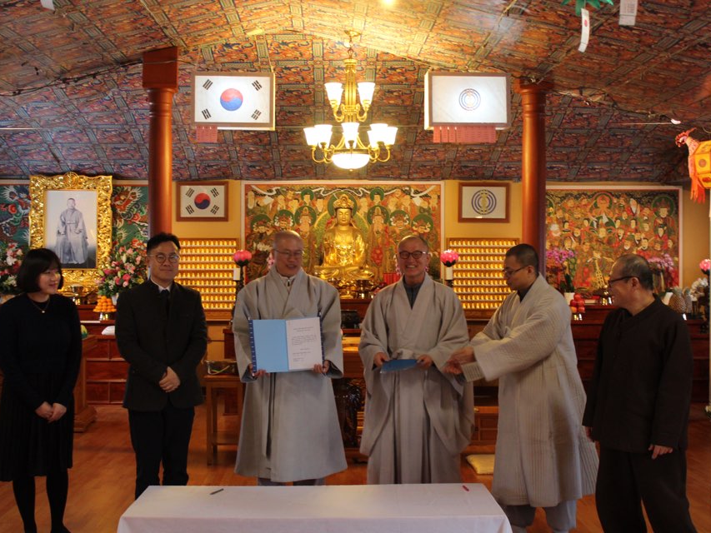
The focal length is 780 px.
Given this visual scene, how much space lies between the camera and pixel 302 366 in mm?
3866

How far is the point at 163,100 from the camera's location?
24.3 feet

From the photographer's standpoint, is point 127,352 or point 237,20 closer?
point 127,352

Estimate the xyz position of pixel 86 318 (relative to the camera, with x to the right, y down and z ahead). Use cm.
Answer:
(-314, 61, 912)

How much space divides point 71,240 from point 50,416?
6921 mm

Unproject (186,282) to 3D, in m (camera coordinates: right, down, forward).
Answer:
(-2.24, 0.21, 10.34)

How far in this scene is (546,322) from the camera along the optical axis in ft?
12.0

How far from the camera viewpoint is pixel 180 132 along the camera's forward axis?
9586mm

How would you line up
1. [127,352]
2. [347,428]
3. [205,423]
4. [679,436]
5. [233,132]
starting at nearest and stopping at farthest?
[679,436]
[127,352]
[347,428]
[205,423]
[233,132]

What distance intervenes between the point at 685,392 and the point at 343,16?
16.7 ft

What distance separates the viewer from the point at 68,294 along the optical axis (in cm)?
1007

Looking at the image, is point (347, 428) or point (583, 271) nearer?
point (347, 428)

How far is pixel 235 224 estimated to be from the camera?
34.4 ft

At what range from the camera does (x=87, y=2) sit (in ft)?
19.3

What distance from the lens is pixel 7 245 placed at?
1023 centimetres

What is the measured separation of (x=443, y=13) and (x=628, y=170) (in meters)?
5.12

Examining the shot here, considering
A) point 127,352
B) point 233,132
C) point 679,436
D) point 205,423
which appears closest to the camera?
point 679,436

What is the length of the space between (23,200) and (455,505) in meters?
9.16

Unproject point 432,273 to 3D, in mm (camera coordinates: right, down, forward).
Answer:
(1035, 96, 10598)

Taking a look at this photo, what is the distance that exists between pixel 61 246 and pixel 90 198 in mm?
725

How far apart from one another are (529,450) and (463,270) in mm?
6819

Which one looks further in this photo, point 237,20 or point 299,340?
point 237,20

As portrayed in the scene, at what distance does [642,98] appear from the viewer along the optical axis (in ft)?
22.7
